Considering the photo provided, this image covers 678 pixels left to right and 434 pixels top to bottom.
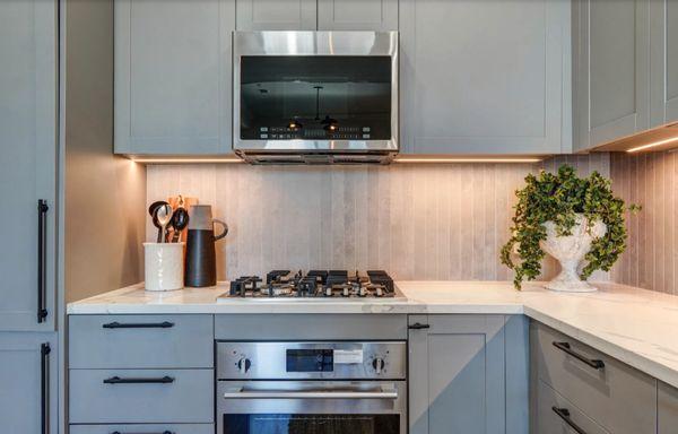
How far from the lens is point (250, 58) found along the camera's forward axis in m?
1.73

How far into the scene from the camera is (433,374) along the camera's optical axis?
1.53 meters

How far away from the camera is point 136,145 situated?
1.83m

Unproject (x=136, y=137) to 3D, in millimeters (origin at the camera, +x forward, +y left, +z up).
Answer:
(1828, 860, 338)

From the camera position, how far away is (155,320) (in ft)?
5.02

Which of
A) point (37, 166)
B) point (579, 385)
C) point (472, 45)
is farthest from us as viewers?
point (472, 45)

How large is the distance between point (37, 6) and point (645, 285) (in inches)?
103

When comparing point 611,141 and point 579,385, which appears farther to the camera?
point 611,141

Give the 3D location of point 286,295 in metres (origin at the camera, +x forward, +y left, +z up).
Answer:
(1.59, 0.19, -0.29)

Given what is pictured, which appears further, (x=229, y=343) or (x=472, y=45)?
(x=472, y=45)

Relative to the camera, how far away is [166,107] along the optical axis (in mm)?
1824

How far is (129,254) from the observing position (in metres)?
1.96

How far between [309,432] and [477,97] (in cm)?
146

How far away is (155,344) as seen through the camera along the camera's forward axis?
153 cm

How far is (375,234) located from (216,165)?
85 cm

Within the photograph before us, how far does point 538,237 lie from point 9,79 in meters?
2.08

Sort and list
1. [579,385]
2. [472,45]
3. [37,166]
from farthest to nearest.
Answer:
[472,45] > [37,166] > [579,385]

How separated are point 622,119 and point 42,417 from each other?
7.41 ft

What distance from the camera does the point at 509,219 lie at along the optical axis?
210 cm

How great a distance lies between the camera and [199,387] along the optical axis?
1.53m

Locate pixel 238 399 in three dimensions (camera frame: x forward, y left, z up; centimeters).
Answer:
(151, 35, -64)

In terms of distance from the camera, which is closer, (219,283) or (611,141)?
(611,141)

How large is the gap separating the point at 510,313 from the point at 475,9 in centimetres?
125
